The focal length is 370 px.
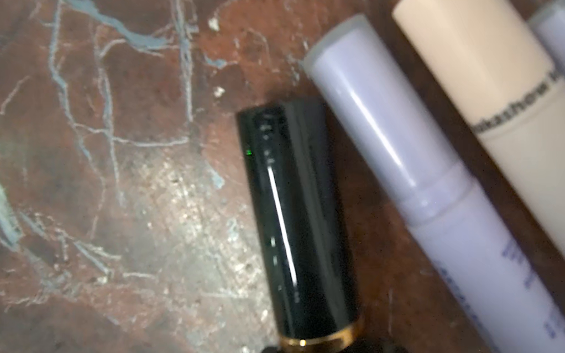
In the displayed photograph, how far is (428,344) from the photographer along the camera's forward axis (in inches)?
3.69

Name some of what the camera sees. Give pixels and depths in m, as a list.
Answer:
- black lipstick (296, 205): 0.080 m
- desk (43, 159): 0.115 m

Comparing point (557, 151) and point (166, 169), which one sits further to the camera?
point (166, 169)

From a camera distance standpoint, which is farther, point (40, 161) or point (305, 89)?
point (40, 161)

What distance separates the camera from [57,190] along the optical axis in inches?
4.57

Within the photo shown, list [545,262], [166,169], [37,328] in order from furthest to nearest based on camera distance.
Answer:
[37,328] > [166,169] > [545,262]

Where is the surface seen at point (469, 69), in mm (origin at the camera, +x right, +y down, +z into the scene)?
(35, -19, 64)

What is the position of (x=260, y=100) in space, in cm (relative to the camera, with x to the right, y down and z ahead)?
(-0.5, -1.8, 9.4)

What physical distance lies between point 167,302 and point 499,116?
0.097 m

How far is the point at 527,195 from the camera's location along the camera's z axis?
69 millimetres

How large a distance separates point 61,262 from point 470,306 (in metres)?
0.112

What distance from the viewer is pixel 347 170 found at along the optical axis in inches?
3.60

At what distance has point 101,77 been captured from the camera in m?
0.105

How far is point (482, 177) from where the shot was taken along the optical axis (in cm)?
8.3

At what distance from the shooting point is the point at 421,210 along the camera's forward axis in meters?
0.075

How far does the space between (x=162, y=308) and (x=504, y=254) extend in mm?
90

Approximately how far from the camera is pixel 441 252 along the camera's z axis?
2.94 inches

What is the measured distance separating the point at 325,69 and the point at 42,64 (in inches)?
3.21
